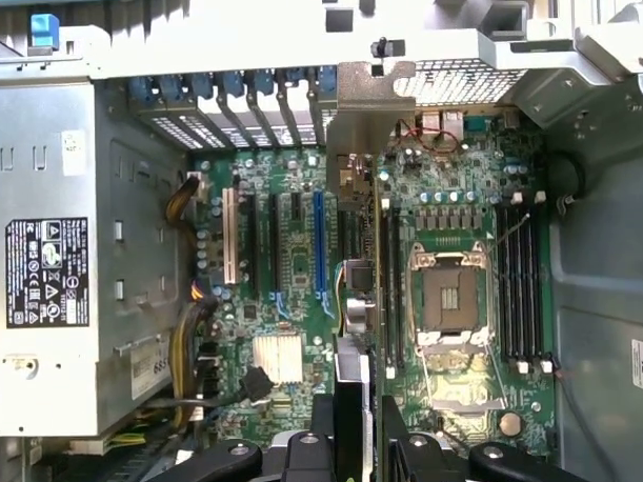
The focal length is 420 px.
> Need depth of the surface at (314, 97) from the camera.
277 mm
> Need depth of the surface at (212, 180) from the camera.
390 mm
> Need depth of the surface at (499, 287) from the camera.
371 mm
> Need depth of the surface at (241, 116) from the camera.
303 mm
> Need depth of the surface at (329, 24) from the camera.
381 mm
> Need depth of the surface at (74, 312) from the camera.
239 mm
